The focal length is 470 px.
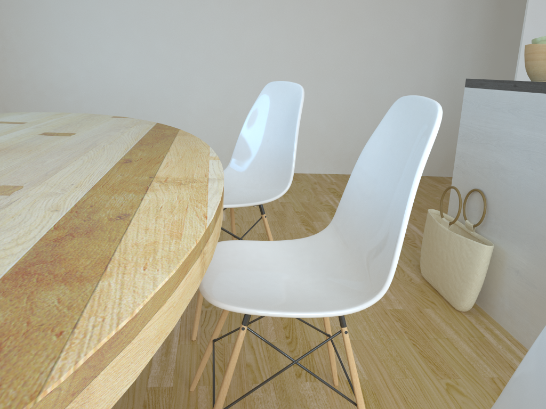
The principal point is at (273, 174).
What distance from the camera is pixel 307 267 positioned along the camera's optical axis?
3.97 ft

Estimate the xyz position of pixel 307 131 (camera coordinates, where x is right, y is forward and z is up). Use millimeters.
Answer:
(326, 4411, 402)

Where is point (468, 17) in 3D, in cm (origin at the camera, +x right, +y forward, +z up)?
(181, 436, 145)

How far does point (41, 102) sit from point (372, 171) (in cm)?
368

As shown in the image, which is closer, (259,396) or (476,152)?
(259,396)

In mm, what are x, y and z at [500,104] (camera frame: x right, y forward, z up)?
(919, 1902, 283)

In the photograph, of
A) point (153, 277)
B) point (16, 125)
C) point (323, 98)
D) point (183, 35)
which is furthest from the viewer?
point (323, 98)

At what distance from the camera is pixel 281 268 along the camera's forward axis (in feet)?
3.94

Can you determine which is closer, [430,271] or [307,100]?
[430,271]

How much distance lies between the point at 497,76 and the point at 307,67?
185cm

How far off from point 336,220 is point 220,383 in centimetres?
62

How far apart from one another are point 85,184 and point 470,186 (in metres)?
1.77

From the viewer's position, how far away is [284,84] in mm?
1922

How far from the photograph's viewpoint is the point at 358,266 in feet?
3.73

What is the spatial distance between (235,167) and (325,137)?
2.49 metres

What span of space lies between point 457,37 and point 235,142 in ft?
7.49

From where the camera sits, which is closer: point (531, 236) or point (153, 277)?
point (153, 277)

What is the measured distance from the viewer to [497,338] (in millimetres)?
1771

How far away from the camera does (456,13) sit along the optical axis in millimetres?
4338

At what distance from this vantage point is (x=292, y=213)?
3.21 m

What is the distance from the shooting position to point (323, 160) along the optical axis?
4.49 m

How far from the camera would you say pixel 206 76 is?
4186 millimetres

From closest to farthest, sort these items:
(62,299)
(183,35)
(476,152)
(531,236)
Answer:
(62,299)
(531,236)
(476,152)
(183,35)
